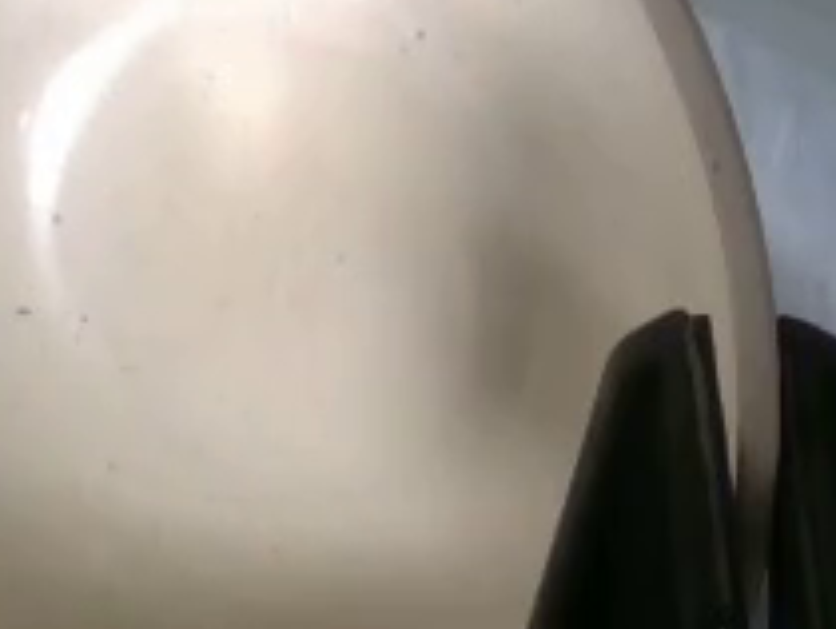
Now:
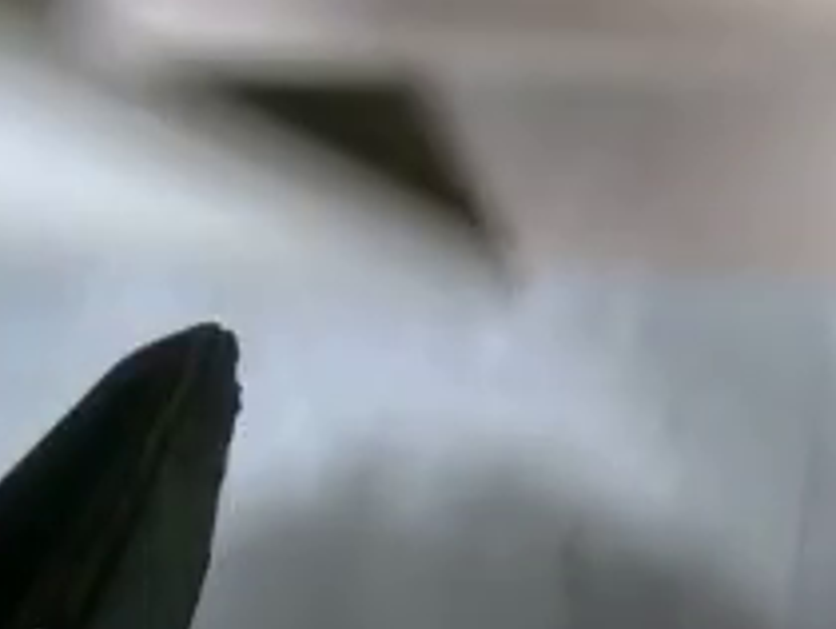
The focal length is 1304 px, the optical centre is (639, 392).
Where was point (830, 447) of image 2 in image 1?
out of view
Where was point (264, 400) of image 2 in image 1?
hidden
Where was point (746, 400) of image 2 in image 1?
out of view
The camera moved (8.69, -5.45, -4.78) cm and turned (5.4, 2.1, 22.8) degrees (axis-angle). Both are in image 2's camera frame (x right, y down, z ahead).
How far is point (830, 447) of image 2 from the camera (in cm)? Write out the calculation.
Match in image 1: out of view, so can't triangulate
Estimated depth: about 70.1 cm
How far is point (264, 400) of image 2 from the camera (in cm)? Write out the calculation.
Match in image 1: hidden, so can't triangulate
Estimated depth: about 76.1 cm
